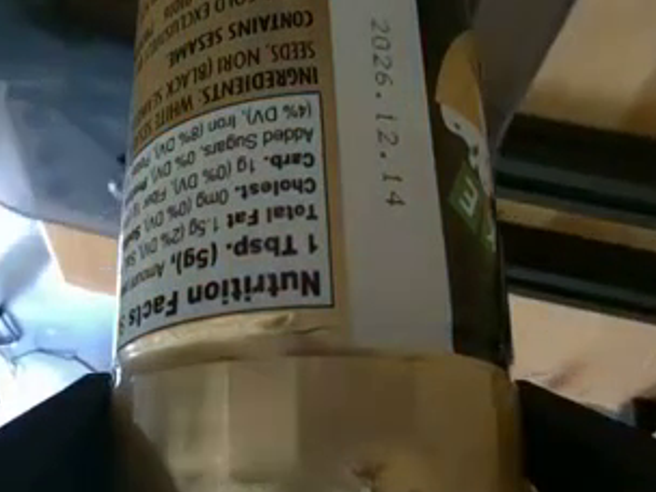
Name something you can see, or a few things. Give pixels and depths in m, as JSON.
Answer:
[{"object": "labelled jar", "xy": [301, 171], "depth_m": 0.090}]

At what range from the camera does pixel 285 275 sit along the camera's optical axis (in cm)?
8.5

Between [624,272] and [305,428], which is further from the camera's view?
[624,272]

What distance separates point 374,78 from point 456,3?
0.026m

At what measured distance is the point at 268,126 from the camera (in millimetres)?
93

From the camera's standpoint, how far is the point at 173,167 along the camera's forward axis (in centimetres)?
9.6

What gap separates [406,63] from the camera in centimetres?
10.1

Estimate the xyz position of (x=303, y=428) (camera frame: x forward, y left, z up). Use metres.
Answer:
(0.079, 0.003, -0.021)

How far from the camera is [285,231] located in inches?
3.44

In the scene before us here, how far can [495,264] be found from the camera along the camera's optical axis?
0.101 meters

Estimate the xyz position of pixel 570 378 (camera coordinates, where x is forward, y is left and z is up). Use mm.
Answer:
(367, -121, -68)

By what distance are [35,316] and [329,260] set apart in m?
2.535

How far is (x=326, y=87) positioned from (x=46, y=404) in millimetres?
57

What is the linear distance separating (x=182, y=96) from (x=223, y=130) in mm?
11

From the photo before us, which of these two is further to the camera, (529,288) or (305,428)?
(529,288)

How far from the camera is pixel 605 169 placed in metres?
0.233

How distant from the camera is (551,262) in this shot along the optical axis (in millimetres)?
273

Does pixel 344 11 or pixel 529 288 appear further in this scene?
pixel 529 288
